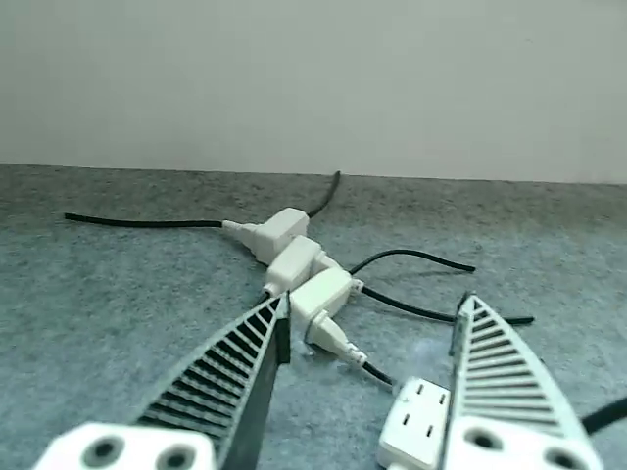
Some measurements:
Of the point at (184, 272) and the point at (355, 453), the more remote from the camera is the point at (184, 272).
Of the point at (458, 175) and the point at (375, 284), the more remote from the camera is the point at (458, 175).
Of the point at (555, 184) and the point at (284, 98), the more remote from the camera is the point at (555, 184).
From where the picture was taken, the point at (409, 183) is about 489mm away.
